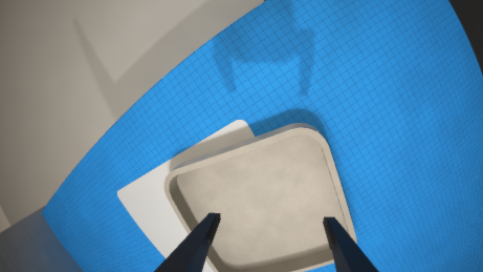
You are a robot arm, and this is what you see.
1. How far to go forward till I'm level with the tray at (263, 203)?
132 mm
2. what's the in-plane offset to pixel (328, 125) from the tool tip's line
67 mm right, 35 mm up
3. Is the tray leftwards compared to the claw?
yes
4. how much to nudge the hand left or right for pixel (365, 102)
114 mm right
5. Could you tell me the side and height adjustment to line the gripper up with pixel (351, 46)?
95 mm right, 133 mm up
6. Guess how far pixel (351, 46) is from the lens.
262 mm
